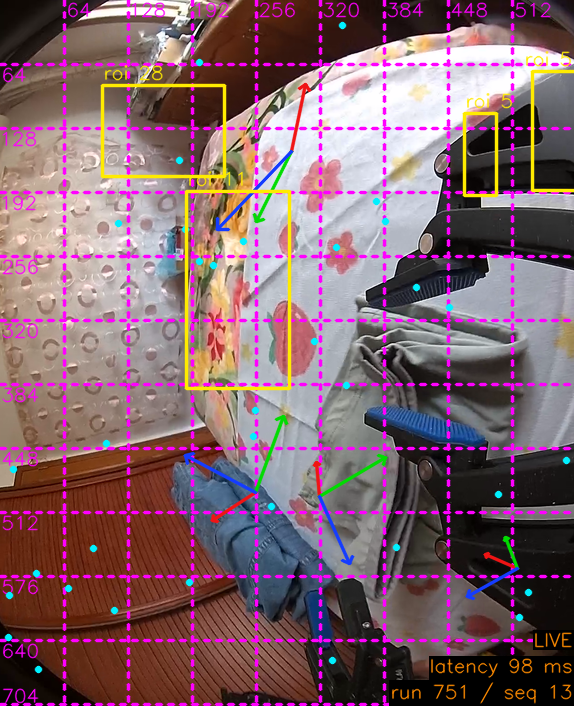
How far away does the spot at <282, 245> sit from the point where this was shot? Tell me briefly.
10.8 inches from the camera.
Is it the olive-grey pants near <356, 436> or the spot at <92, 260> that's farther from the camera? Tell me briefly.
Farther: the spot at <92, 260>
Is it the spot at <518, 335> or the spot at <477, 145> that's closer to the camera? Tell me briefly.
The spot at <477, 145>, I think.
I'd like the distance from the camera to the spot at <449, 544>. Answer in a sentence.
Its depth is about 2.3 inches.
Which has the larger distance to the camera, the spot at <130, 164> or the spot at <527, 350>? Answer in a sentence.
That's the spot at <130, 164>.
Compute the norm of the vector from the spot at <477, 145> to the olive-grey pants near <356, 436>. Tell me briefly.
approx 8.1 inches
